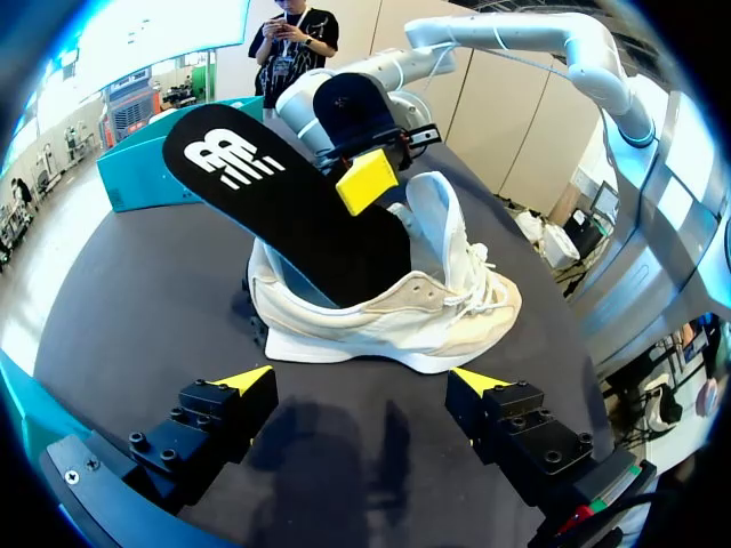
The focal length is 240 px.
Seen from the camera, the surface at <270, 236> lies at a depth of 11.4 centimetres.
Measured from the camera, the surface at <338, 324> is 16.8 centimetres away.
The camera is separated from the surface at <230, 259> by 28.0 centimetres.
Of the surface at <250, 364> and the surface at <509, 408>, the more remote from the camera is the surface at <250, 364>.
